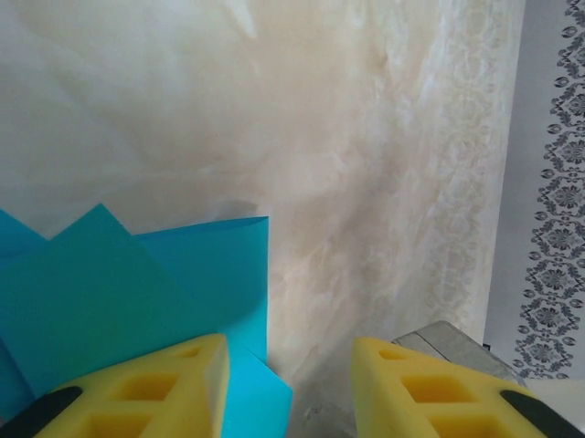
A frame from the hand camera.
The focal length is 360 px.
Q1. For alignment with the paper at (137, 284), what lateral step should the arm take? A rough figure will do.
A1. Looks like 3 centimeters to the left.

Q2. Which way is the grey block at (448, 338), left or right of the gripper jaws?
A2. Pretty sure it's right.

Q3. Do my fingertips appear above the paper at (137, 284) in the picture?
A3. No.

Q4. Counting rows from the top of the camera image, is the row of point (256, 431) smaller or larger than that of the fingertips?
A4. The row number is larger for point (256, 431).

